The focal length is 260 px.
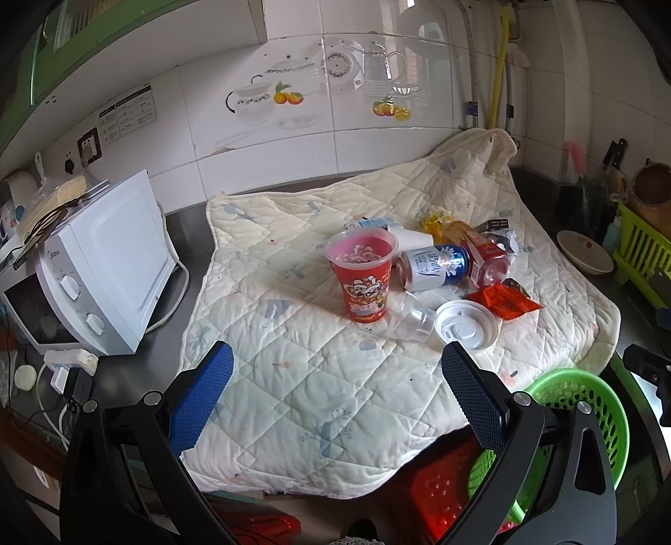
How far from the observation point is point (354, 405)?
263 millimetres

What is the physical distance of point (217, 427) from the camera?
23.9cm

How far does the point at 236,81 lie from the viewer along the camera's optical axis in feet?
1.369

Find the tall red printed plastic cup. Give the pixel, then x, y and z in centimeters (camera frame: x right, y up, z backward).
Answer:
(363,277), at (3.0, -0.7, -30.1)

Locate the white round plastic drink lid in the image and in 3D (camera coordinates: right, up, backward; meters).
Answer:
[466, 329], at (0.179, -0.082, -0.323)

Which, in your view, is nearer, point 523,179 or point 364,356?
point 364,356

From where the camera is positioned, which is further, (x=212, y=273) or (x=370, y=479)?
(x=212, y=273)

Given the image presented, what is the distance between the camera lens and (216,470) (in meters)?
0.203

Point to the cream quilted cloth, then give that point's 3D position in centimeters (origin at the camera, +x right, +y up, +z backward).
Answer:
(293,377), at (-5.4, -13.2, -29.8)

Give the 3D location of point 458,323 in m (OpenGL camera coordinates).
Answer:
(0.172, -0.075, -0.336)

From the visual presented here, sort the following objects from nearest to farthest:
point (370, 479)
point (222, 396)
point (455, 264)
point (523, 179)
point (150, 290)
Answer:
point (370, 479), point (222, 396), point (455, 264), point (150, 290), point (523, 179)

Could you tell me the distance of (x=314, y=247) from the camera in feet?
1.765

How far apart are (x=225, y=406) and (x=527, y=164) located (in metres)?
1.015

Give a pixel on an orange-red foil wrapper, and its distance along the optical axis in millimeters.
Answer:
(505, 302), 327 millimeters

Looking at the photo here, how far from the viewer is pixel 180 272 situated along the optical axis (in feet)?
1.716

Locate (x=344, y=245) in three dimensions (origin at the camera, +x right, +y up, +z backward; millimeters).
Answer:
(10, 36, -354)

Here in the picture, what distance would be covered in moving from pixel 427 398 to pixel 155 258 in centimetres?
53.8

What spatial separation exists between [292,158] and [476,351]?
532mm

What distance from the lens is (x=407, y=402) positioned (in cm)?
25.9

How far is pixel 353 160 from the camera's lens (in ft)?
1.916

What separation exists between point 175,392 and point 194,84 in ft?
2.011
